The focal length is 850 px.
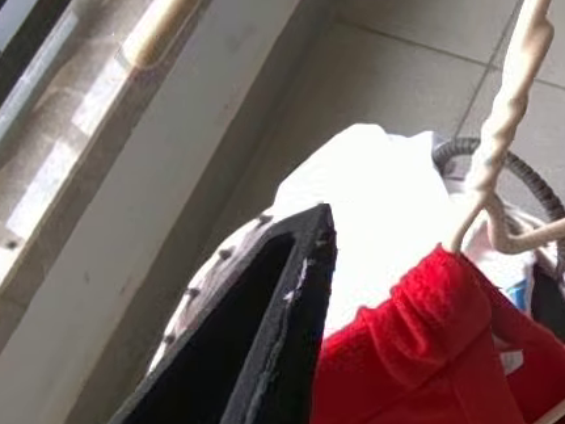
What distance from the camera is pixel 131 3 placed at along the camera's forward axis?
934 millimetres

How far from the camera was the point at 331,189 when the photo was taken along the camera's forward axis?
68.1 cm

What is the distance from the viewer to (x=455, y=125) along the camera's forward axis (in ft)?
3.551

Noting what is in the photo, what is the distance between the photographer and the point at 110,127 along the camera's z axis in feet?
2.939

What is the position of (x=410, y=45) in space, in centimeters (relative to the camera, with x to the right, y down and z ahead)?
(17.2, -22.3, 114.8)

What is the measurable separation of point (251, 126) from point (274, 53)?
97 mm

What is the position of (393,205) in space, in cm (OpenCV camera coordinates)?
(8.5, -0.5, 65.4)

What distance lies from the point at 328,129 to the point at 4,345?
0.474m

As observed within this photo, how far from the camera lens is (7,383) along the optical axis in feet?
2.943

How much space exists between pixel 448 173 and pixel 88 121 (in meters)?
0.395

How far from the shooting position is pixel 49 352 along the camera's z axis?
0.939 meters

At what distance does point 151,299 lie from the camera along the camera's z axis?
107.6cm

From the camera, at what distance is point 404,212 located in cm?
64.8

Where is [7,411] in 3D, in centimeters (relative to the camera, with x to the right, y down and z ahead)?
(-26.3, 19.8, 91.2)

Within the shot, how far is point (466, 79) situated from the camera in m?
1.105
